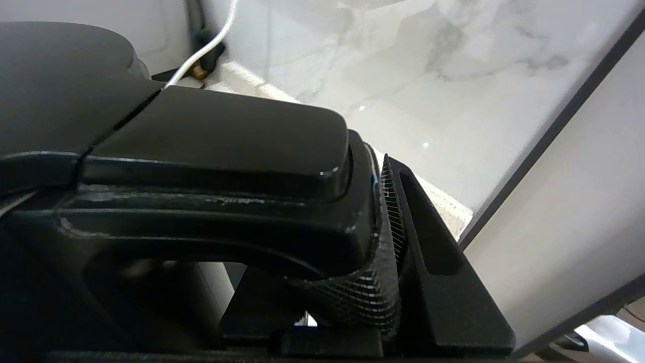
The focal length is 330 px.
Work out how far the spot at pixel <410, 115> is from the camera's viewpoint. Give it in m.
roughly 0.409 metres
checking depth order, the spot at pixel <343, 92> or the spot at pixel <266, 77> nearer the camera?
the spot at pixel <343, 92>
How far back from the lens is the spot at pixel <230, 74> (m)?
roughly 0.596 metres
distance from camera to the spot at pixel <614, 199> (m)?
roughly 0.304 metres
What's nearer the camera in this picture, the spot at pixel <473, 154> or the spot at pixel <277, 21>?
the spot at pixel <473, 154>
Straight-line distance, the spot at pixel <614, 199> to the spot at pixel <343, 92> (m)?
roughly 0.330 metres
